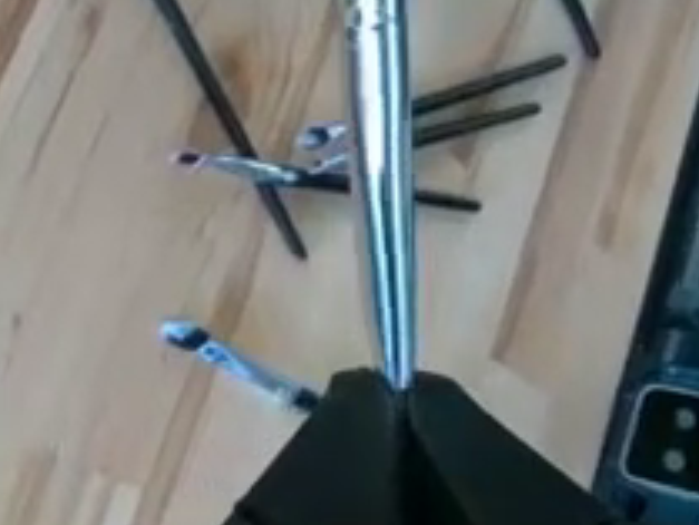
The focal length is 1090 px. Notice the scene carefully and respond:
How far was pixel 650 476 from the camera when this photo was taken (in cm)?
46.0

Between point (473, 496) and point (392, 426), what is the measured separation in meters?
0.015

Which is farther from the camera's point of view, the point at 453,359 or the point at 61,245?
the point at 453,359

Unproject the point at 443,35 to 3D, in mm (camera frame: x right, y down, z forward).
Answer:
(32, -80, 383)

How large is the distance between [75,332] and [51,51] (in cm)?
7.3

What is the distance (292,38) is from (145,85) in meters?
0.058

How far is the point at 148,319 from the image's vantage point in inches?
11.85

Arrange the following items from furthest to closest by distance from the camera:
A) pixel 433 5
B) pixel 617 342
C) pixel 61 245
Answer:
pixel 617 342 > pixel 433 5 > pixel 61 245

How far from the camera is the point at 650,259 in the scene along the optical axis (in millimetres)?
498

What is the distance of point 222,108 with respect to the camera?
31.1 cm

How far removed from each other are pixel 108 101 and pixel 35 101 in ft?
0.073

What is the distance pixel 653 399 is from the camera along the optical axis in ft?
1.545

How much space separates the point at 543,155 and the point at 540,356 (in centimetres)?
8.0

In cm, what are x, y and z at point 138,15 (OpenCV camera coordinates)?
(-5.8, -6.7, 29.1)

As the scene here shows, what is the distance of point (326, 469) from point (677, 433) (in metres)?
0.408

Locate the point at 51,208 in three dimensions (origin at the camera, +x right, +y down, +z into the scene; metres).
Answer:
(-0.077, -0.014, 0.276)

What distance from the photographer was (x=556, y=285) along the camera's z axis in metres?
0.445

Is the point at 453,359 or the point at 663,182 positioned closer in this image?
the point at 453,359

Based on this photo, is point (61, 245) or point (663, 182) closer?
point (61, 245)

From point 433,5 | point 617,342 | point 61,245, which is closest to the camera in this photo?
point 61,245

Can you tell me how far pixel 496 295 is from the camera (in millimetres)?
417

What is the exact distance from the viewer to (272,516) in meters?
0.073

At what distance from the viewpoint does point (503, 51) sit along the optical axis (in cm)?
40.9
